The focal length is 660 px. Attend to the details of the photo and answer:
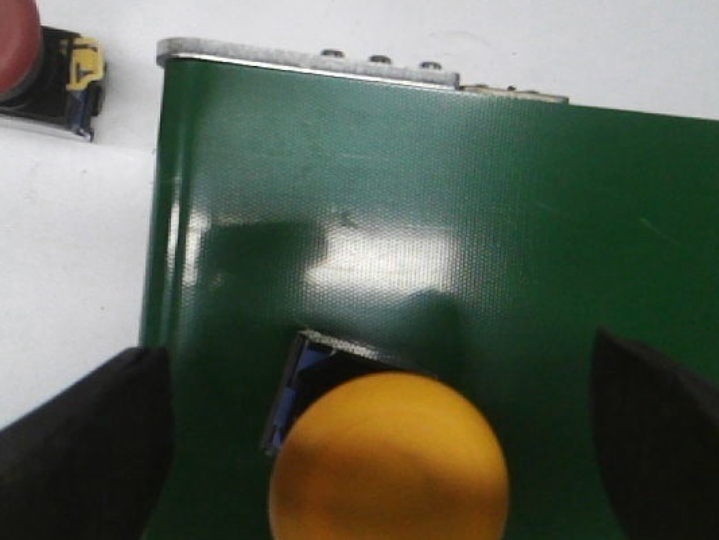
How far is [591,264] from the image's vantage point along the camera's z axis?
18.5cm

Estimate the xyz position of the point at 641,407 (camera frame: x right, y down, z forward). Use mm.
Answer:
(42, 21, 100)

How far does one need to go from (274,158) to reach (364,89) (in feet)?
0.100

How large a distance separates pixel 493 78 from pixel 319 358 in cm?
14.0

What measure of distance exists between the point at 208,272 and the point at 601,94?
0.175 metres

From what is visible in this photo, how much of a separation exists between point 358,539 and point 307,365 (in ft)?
0.184

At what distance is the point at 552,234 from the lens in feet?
0.603

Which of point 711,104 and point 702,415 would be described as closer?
point 702,415

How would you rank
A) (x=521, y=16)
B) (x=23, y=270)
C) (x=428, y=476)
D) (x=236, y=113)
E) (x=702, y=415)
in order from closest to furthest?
(x=702, y=415) < (x=428, y=476) < (x=236, y=113) < (x=23, y=270) < (x=521, y=16)

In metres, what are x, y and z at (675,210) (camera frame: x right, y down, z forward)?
(0.091, -0.017, 0.188)

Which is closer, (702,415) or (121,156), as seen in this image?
(702,415)

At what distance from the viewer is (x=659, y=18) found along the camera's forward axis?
261mm

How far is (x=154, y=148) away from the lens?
239 mm

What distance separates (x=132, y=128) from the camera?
238 millimetres

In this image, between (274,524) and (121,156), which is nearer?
(274,524)

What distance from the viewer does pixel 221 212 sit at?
173 millimetres

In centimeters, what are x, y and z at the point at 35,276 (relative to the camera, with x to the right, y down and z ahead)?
(-11.2, 0.2, 23.5)

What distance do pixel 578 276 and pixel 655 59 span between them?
129 millimetres

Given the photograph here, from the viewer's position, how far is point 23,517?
73 mm

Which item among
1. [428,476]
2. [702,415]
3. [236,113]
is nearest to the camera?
[702,415]

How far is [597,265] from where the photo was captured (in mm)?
185

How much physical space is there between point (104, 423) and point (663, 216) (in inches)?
6.25

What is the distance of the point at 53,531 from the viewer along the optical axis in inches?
3.12
